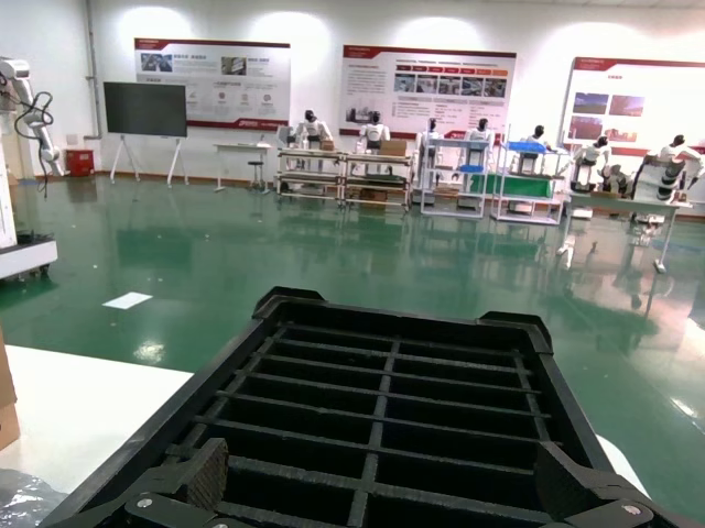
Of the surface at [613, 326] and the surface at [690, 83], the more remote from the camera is the surface at [690, 83].
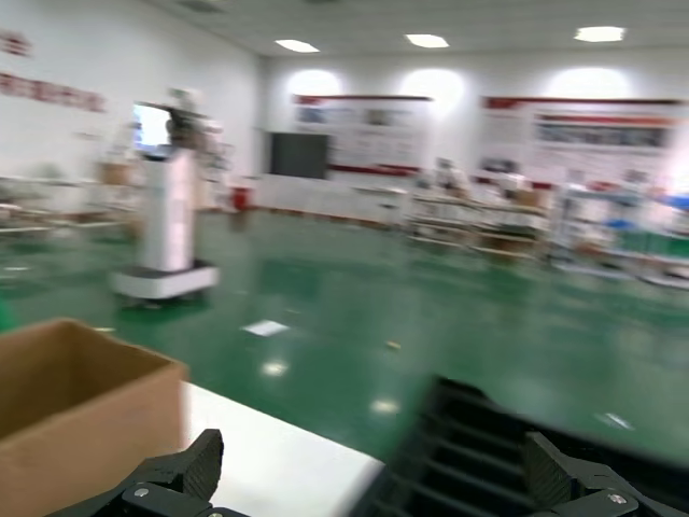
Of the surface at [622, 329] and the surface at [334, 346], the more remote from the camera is the surface at [622, 329].
